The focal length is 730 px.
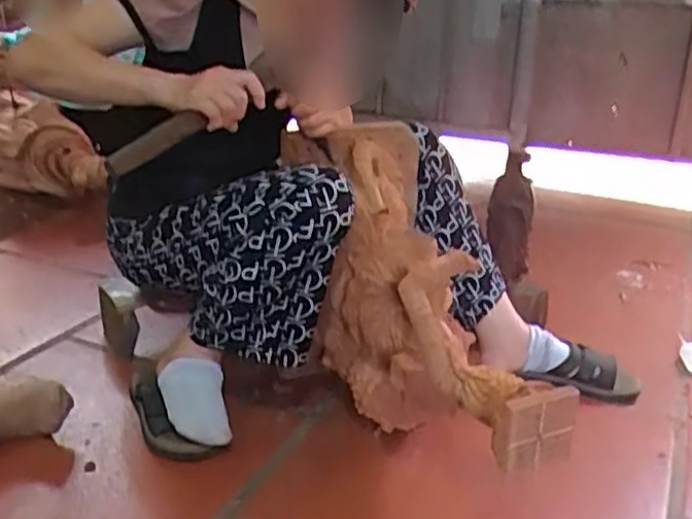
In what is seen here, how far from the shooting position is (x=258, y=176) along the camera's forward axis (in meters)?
0.98

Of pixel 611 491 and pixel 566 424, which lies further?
pixel 611 491

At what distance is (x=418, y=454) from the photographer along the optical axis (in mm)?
1020

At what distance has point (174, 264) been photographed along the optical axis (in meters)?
1.09

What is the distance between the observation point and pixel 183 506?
3.591 ft

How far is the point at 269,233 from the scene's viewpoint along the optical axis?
0.93 meters

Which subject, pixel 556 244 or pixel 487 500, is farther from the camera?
pixel 556 244

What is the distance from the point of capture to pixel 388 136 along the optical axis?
3.593 ft

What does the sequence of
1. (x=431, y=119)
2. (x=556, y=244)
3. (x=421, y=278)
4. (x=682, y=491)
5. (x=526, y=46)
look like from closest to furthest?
(x=421, y=278)
(x=682, y=491)
(x=556, y=244)
(x=526, y=46)
(x=431, y=119)

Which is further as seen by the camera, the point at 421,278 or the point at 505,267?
the point at 505,267

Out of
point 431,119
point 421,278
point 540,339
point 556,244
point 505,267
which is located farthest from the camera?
point 431,119

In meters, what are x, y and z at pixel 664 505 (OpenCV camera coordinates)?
(0.418, 0.322, 0.963)

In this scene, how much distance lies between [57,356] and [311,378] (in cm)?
45.0

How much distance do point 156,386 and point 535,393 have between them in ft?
1.85

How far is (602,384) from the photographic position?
115.9 centimetres

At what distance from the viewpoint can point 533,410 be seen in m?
0.76

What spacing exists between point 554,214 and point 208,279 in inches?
40.22

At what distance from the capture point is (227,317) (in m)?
1.03

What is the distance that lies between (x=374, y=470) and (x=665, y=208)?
1385 millimetres

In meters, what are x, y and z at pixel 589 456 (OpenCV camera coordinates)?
(0.336, 0.272, 1.012)

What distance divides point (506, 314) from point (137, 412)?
601 millimetres

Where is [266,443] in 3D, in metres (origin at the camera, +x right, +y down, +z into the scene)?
(-0.121, 0.279, 1.115)

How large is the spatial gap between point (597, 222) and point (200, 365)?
1.13m
